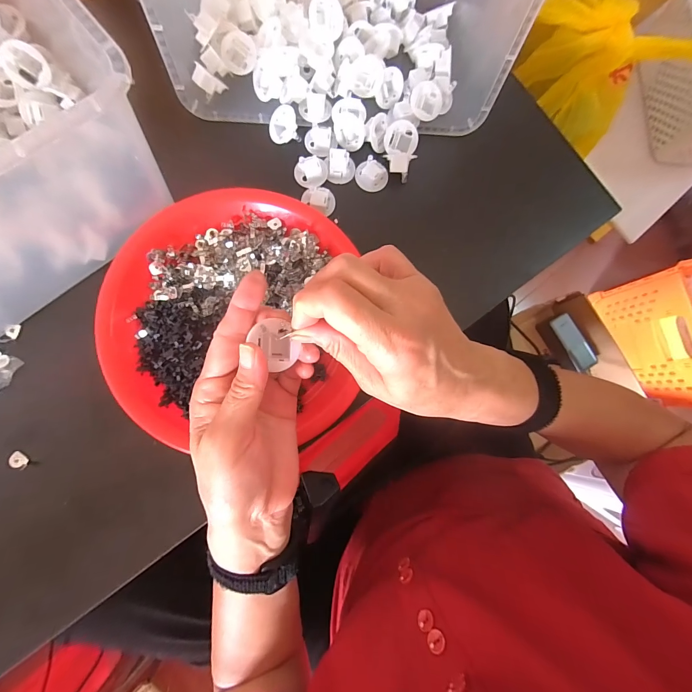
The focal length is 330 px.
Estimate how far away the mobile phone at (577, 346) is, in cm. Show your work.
Edges: (559, 315), (591, 369)
Real size across the line of sight ≈ 13.7 cm
Size in pixels = sqrt((591 - 559)^2 + (369 - 315)^2) = 63 px
Depth = focal length * real size / size in pixels = 330 * 13.7 / 63 = 71.8 cm
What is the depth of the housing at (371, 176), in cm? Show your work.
Edges: (359, 164), (383, 188)
Real size across the line of sight ≈ 3.4 cm
Size in pixels = sqrt((383 - 359)^2 + (188 - 164)^2) = 34 px
Depth = focal length * real size / size in pixels = 330 * 3.4 / 34 = 33.0 cm
